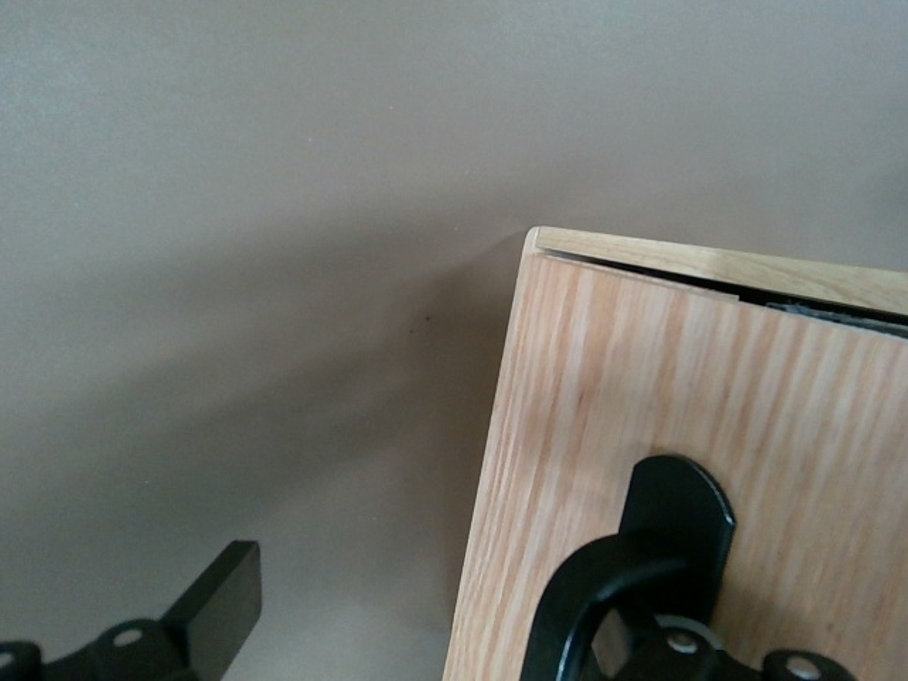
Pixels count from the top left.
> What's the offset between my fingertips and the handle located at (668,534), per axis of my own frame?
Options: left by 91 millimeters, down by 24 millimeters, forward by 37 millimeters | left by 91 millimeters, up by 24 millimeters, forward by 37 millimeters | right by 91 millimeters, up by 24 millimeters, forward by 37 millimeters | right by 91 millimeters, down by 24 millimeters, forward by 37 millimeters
right by 91 millimeters, down by 24 millimeters, forward by 37 millimeters
